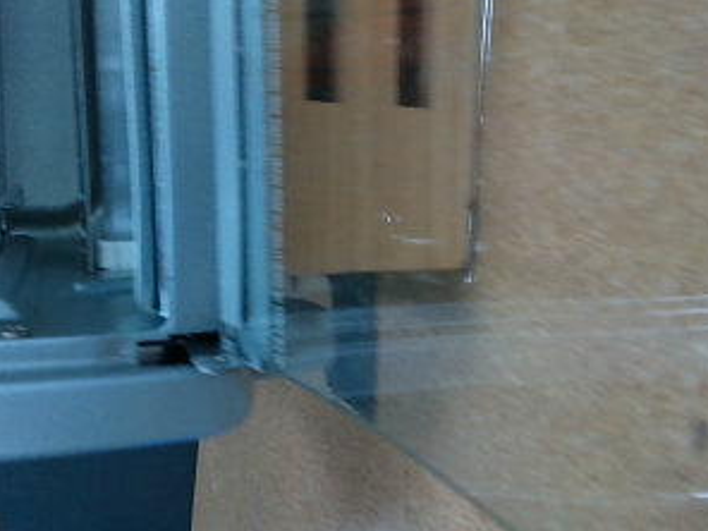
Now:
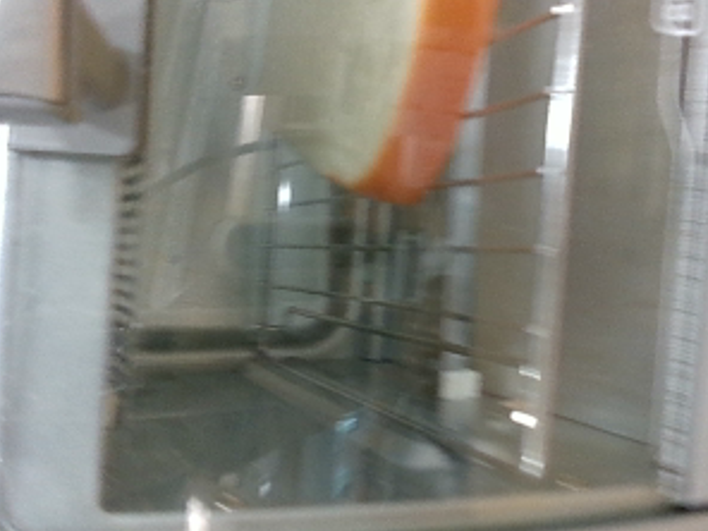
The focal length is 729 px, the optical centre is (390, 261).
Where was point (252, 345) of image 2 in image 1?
[2, 227]
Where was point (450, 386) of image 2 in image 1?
[111, 256]
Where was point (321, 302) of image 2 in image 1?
[80, 183]
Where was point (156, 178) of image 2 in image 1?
out of view
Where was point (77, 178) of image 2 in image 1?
out of view
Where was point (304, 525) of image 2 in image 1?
out of view
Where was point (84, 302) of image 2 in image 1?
out of view
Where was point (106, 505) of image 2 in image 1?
out of view
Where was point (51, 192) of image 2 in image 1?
out of view
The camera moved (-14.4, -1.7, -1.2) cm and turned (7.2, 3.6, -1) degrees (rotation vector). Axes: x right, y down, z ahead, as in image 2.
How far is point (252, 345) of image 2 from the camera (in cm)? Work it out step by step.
In image 1: (2, 227)
Lens distortion: small
Corrected for the turn = (2, 227) rotated by (-7.2, -3.6, 1) degrees = (-60, 312)
Parallax in x = -60 - 252 = -312 px
Pixels from centre = -60 - 390 = -450 px
Depth = (focal length × move right - pixels from centre × move ahead) / parallax = (729 × (-14.4) - (-450) × (-1.2)) / (-312) = (-10497.6 - 540) / (-312) = -11037.6 / (-312) = 35.4 cm
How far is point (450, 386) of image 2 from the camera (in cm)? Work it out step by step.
In image 1: (111, 256)
Lens distortion: small
Corrected for the turn = (111, 256) rotated by (-7.2, -3.6, 1) degrees = (54, 344)
Parallax in x = 54 - 450 = -396 px
Pixels from centre = 54 - 390 = -336 px
Depth = (focal length × move right - pixels from centre × move ahead) / parallax = (729 × (-14.4) - (-336) × (-1.2)) / (-396) = (-10497.6 - 403.2) / (-396) = -10900.8 / (-396) = 27.5 cm
